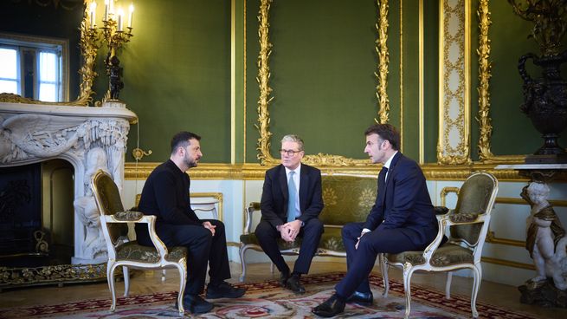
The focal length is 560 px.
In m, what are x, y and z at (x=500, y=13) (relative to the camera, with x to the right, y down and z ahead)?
(2.00, -1.34, 5.19)

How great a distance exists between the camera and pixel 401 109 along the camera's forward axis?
6.09 metres

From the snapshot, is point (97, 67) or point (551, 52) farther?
point (97, 67)

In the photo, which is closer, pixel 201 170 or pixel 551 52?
pixel 551 52

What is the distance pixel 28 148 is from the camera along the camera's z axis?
15.3 ft

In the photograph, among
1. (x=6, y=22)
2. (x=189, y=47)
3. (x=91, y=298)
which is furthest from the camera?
(x=189, y=47)

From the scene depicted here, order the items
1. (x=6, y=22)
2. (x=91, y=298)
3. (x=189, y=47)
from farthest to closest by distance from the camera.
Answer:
(x=189, y=47), (x=6, y=22), (x=91, y=298)

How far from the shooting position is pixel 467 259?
3703 mm

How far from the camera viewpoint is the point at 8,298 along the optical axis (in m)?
4.19

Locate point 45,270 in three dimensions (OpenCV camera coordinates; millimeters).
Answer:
(-1942, 900, 4605)

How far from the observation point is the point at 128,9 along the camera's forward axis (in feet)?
18.1

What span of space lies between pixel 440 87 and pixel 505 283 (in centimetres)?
205

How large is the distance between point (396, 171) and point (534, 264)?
1.55 m

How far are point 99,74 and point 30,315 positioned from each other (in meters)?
2.51

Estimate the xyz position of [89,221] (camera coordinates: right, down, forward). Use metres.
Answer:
(-1.66, 0.53, 4.82)

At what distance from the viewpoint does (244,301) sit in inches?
160

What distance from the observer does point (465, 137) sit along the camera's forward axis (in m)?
5.52

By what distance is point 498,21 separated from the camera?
5.21 meters

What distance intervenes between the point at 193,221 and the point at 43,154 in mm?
1642

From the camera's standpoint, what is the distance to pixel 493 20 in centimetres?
526

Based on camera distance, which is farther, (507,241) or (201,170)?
(201,170)

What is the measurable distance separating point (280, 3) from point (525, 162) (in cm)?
306

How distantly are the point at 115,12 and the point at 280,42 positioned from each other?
170 cm
